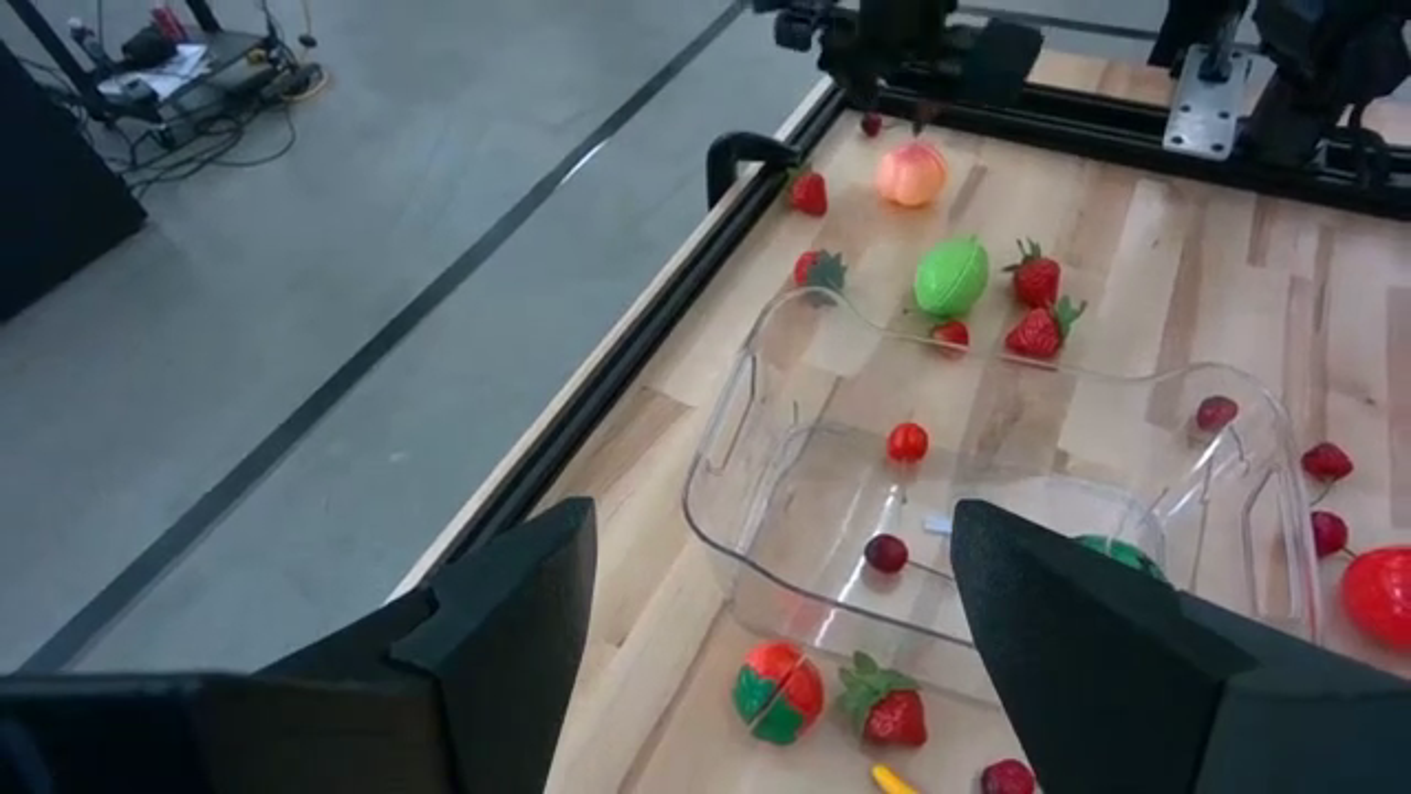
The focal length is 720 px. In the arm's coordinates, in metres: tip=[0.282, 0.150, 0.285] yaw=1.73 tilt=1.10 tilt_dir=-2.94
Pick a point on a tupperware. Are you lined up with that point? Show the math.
Tupperware: at (966, 453)
Spot straight below the gripper: below the image
Gap right in the image ≈ 0.128 m
Gap up in the image ≈ 0.225 m
Image right, in the arm's axes = (cos(yaw), sin(yaw)) = (cos(1.73), sin(1.73)) = (-0.159, 0.987)
Image up, in the arm's axes = (-sin(yaw), cos(yaw)) = (-0.987, -0.159)
Move = gap right × image right + gap up × image up = 0.128 × (-0.159, 0.987) + 0.225 × (-0.987, -0.159) = (-0.242, 0.091) m
Target = tip + move = (0.282, 0.150) + (-0.242, 0.091) = (0.040, 0.241) m
Distance to move = √((-0.242)² + 0.091²) = 0.259 m
Lined up (within 0.02 m)? 0.259 ≥ 0.02, so no
